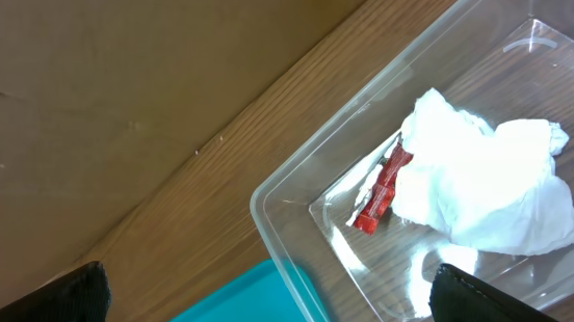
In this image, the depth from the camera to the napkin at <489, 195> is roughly 0.276 m.
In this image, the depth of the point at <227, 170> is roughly 0.476 m.
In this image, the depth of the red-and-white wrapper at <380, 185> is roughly 0.329 m.
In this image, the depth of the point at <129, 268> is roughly 0.550 m.
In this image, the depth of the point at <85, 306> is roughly 0.082 m.
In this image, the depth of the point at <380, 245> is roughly 0.354 m.
